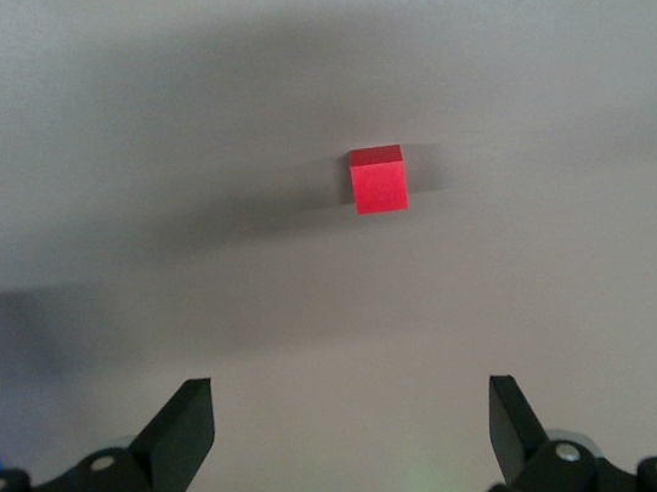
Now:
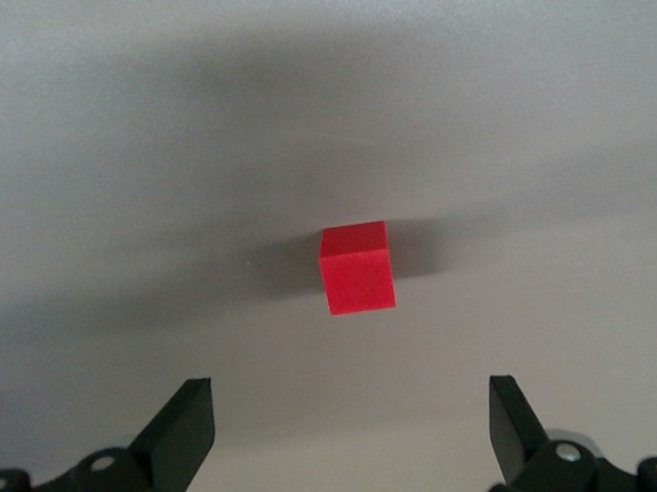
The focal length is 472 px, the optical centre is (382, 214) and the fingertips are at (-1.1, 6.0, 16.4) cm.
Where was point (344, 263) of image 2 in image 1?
[369, 171]
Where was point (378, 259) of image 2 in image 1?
[397, 169]
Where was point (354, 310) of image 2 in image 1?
[377, 210]
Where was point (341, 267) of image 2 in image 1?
[367, 175]
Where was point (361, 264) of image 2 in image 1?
[383, 172]
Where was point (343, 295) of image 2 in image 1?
[368, 197]
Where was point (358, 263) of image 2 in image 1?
[381, 172]
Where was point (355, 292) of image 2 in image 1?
[378, 195]
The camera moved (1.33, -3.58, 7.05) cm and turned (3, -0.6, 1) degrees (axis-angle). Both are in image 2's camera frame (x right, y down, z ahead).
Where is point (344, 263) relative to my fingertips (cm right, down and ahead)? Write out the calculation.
Same point in image 1: (369, 171)
Lens distortion: small
Without the rotation = (369, 171) rotated by (-3, 0.6, -1) degrees = (373, 196)
Shift in y = 196 - 263 = -67 px
Pixels from centre = 196 - 214 = -18 px
Depth = (focal length * move down - pixels from centre * move ahead) / shift = (472 * (-3.58) - (-18) * 7.05) / (-67) = (-1689.76 - (-126.9)) / (-67) = -1562.86 / (-67) = 23.3 cm
Right of the camera = (x - centre x) * depth / focal length = (344 - 382) * 23.3 / 472 = -1.9 cm
Down from the camera = (y - centre y) * depth / focal length = (263 - 214) * 23.3 / 472 = 2.4 cm
Offset = (right, down, depth) - fingertips = (-1.9, 2.4, 23.3) - (-1.1, 6.0, 16.4) = (-0.8, -3.6, 6.9) cm
Between the fingers? no
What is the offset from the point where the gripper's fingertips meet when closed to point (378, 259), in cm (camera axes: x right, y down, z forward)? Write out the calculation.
Same point in image 1: (397, 169)
Lens distortion: small
Without the rotation = (397, 169) rotated by (-3, 0.6, -1) degrees = (401, 194)
Shift in y = 194 - 259 = -65 px
Pixels from centre = 194 - 214 = -20 px
Depth = (focal length * move down - pixels from centre * move ahead) / shift = (472 * (-3.58) - (-20) * 7.05) / (-65) = (-1689.76 - (-141)) / (-65) = -1548.76 / (-65) = 23.8 cm
Right of the camera = (x - centre x) * depth / focal length = (378 - 382) * 23.8 / 472 = -0.2 cm
Down from the camera = (y - centre y) * depth / focal length = (259 - 214) * 23.8 / 472 = 2.3 cm
Offset = (right, down, depth) - fingertips = (-0.2, 2.3, 23.8) - (-1.1, 6.0, 16.4) = (0.9, -3.7, 7.4) cm
Between the fingers? no
